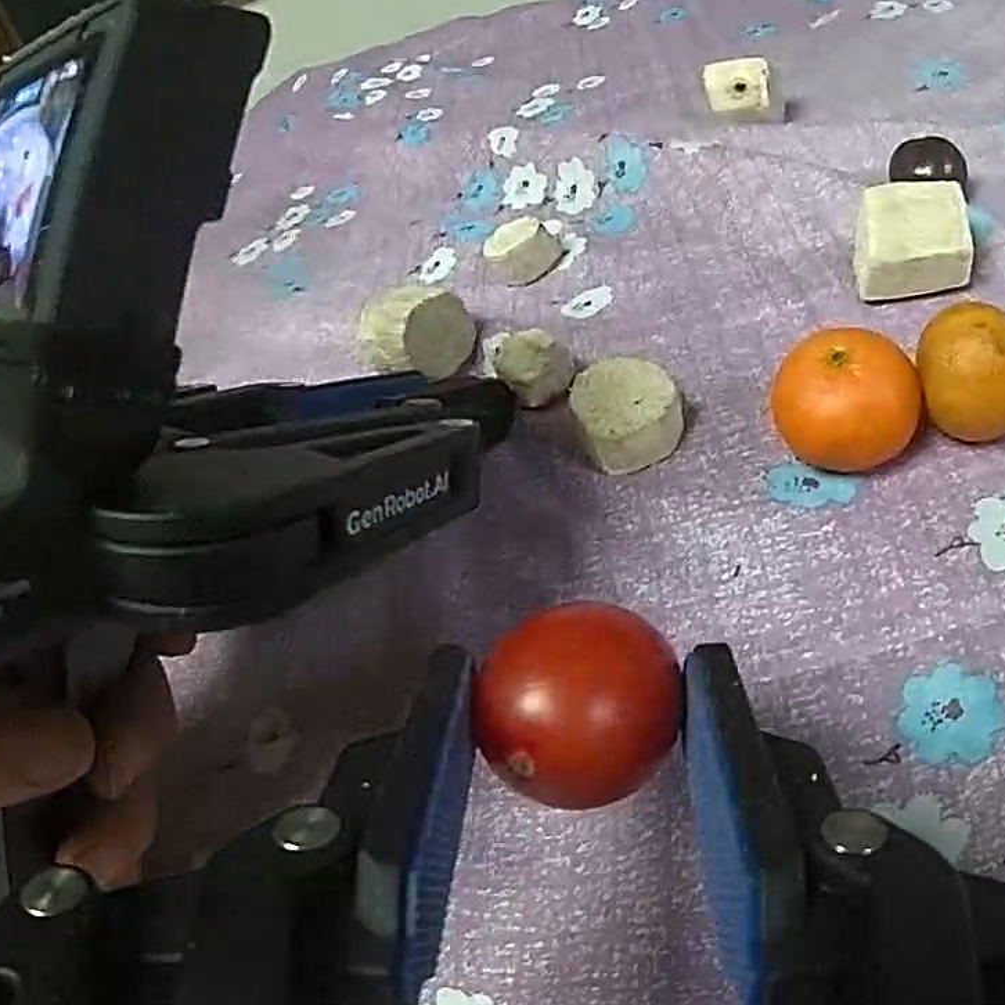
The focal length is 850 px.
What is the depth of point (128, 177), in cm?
10.6
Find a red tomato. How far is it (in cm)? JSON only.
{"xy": [579, 696], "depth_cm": 10.7}
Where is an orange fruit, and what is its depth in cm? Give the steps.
Location: (847, 391)
Endpoints: (845, 328), (845, 472)
Apparent size = 472 - 328 = 144 px
True size ~ 3.3 cm
Distance = focal length * true size / apparent size = 850 * 3.3 / 144 = 19.5 cm
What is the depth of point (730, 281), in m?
0.27
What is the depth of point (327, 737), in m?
0.19
